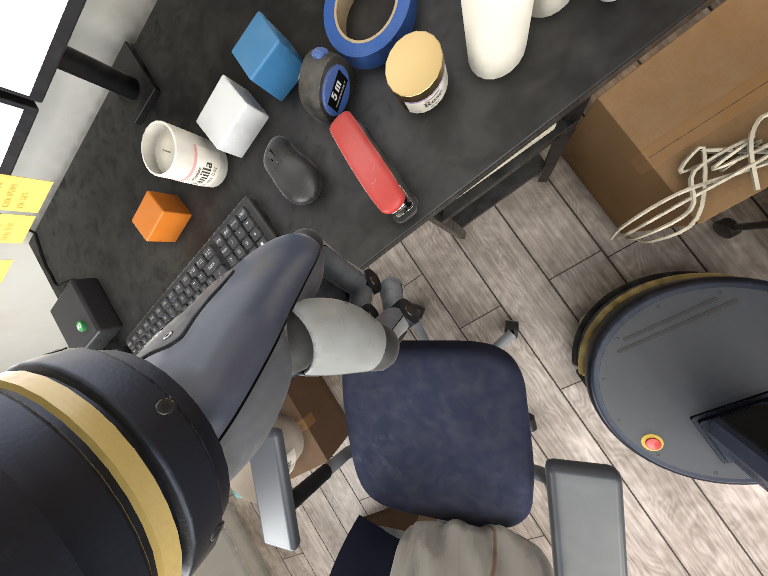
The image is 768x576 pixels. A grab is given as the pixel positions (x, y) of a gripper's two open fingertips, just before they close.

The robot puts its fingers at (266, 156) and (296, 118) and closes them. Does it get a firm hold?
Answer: No

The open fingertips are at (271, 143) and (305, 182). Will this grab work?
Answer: No

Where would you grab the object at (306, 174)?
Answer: [[282, 200], [312, 146]]

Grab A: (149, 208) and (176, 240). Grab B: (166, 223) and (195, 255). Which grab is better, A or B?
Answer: A

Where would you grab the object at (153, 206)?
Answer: [[167, 191], [167, 243]]

